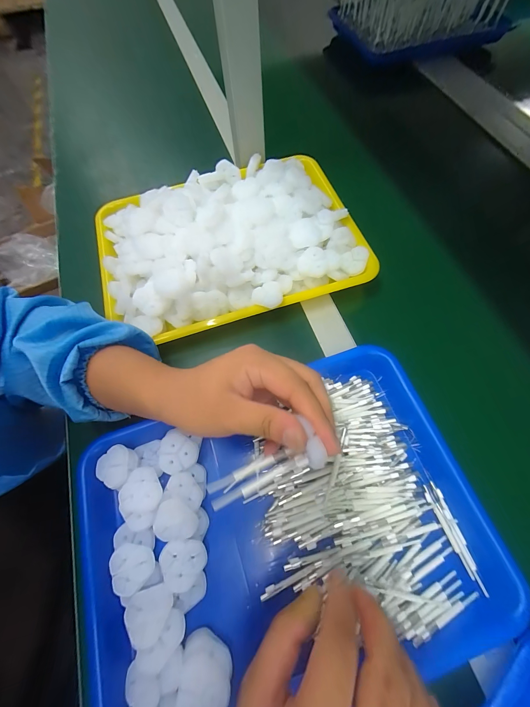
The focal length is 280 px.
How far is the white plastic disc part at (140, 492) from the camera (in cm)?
25.5
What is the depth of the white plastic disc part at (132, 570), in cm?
23.9
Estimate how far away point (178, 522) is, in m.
0.241
